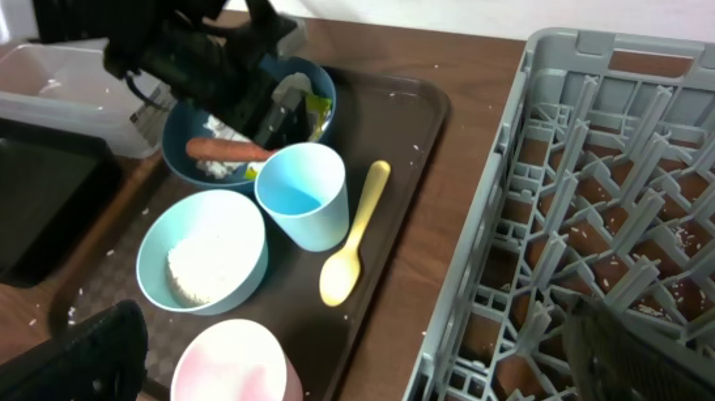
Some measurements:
camera to the bowl at 215,213 distance pls
Use a full sentence.
The range from the camera to the bowl at 215,213 is 0.412m.

remaining TCP advance to the light blue cup at 299,183? Use a full sentence.
Only counting the approach direction, the light blue cup at 299,183 is forward of the fingertip plane by 0.286m.

My fingers vs the brown tray at 392,107: how far apart, left to right? Use a full sentence.
I need to move sideways to line up with the brown tray at 392,107, and the move is 0.052m right.

Is the light blue cup at 299,183 left or right of the gripper, and by how much? Use a full sentence.
Relative to the jaws, the side-to-side position of the light blue cup at 299,183 is 0.045m left.

Tell me how far the end effector's fingertips are from the sausage at 207,148. Use a full sentence.
From the end effector fingertips to the sausage at 207,148 it is 0.409m.

How far apart are the fingertips and the spoon at 343,265? Use a full sentence.
Right now, the spoon at 343,265 is 0.293m from the gripper tips.

Side of the bowl at 215,213 with respect to the end effector: left or right? Tell me briefly.
The bowl at 215,213 lies to the gripper's left.

would 0.2m of forward travel leave the gripper short of the brown tray at 392,107
Yes

